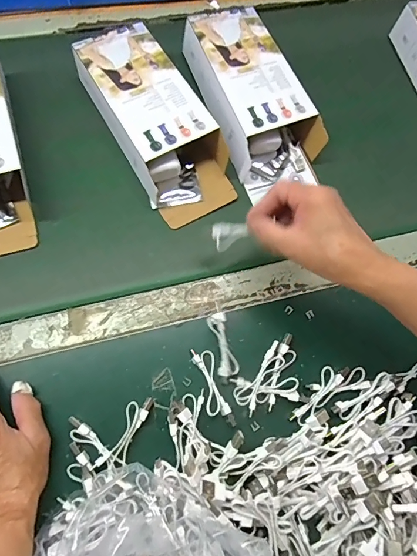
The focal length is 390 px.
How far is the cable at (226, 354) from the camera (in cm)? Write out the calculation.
Edges: (213, 314), (230, 378)
Real size ≈ 6.7 cm
Size in pixels = √((230 − 213)² + (378 − 314)²) = 66 px
Depth = focal length × real size / size in pixels = 390 × 6.7 / 66 = 39.6 cm
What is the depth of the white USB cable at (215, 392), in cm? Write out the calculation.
Edges: (206, 350), (232, 427)
Real size ≈ 8.0 cm
Size in pixels = √((232 − 206)² + (427 − 350)²) = 81 px
Depth = focal length × real size / size in pixels = 390 × 8.0 / 81 = 38.5 cm
